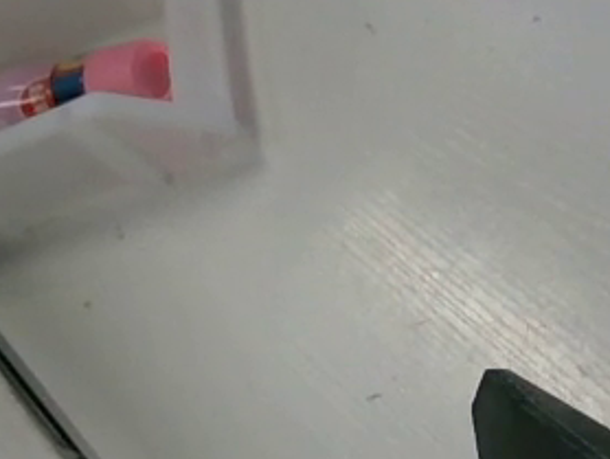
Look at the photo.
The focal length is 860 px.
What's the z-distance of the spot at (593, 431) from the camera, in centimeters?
Around 11.1 cm
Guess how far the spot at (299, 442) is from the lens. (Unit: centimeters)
Around 35.8 cm
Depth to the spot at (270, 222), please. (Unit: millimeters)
Around 403 mm
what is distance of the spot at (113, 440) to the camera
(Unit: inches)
Around 15.5 in
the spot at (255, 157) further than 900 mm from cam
No
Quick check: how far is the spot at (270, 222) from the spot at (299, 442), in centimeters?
Around 10.3 cm
